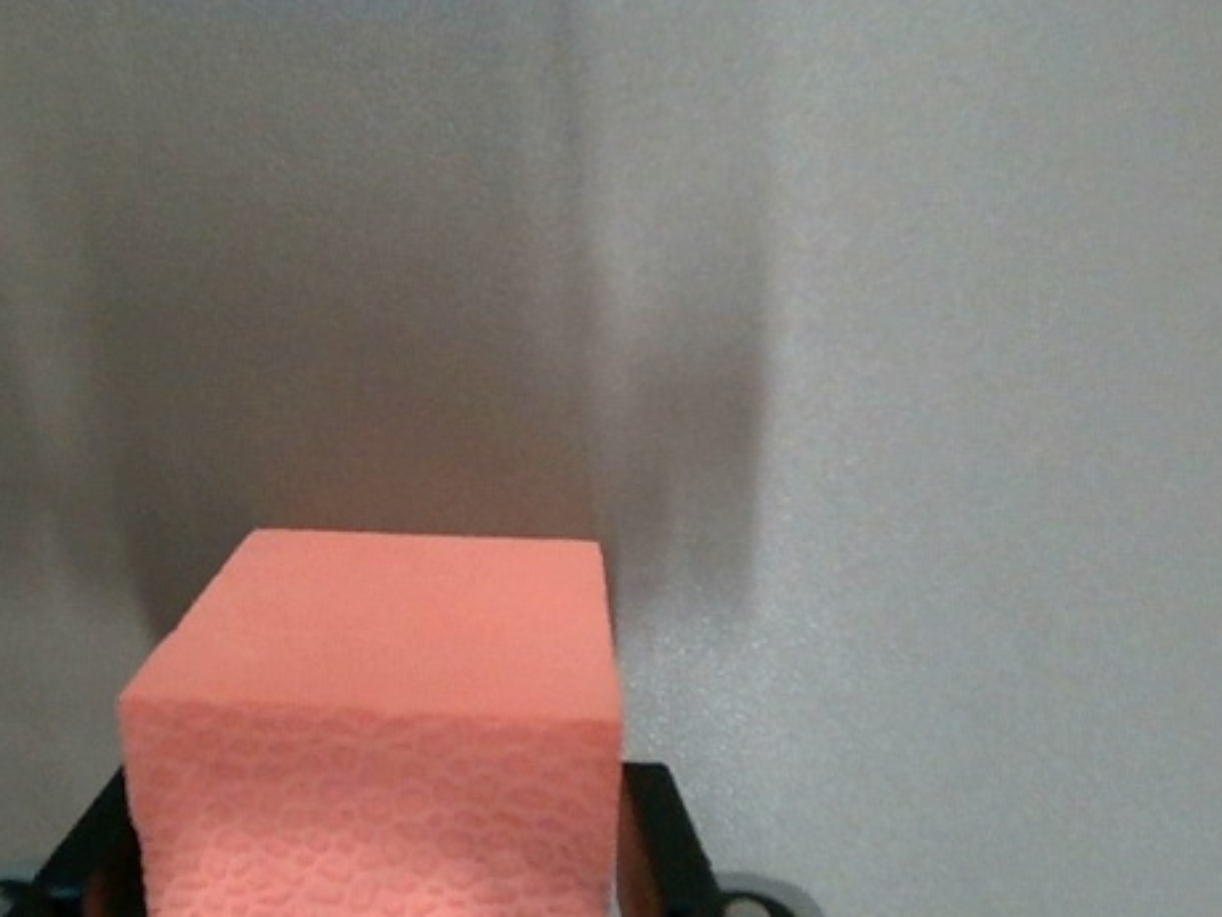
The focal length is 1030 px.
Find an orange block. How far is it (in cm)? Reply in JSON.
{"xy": [375, 726], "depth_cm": 12.2}
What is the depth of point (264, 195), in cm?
16.3
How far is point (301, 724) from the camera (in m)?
0.12
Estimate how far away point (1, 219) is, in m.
0.17
